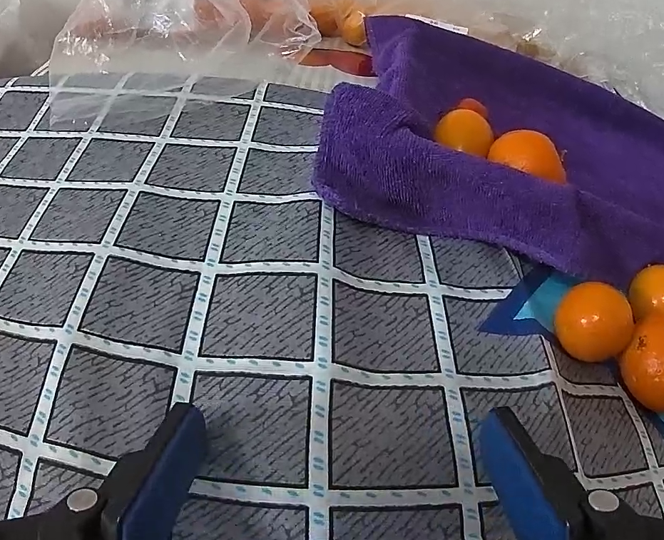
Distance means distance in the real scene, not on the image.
The distance from point 222,312 to point 548,362 is 116 millimetres.
Point 371,302 has a depth from the camera of 152 millimetres.
Point 337,248 is at a depth of 164 millimetres.
Depth comparison of point 97,101 and point 162,336: the farther is point 97,101.
